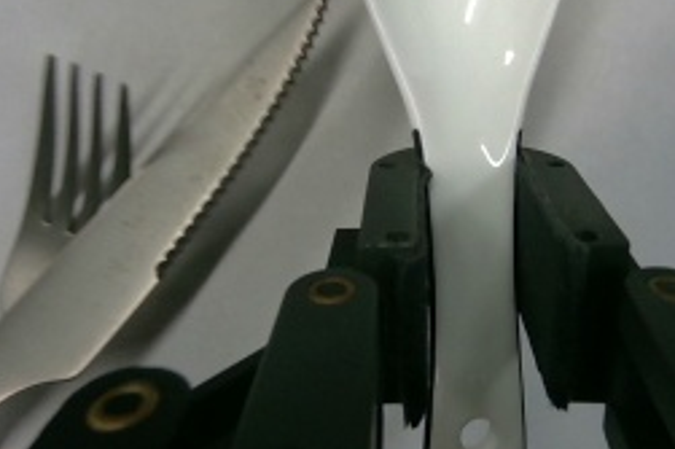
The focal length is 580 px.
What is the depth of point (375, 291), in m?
0.07
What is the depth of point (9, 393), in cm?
11.3
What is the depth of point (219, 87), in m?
0.14
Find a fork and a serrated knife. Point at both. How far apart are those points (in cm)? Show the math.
Fork: pixel (60, 208), depth ≈ 13.2 cm
Serrated knife: pixel (49, 337), depth ≈ 11.5 cm
Difference in the image plane ≈ 2.6 cm
Depth difference = 13.2 - 11.5 = 1.7 cm
Total distance = sqrt(difference in the image plane^2 + depth difference^2) = sqrt(2.6^2 + 1.7^2) = 3.1 cm
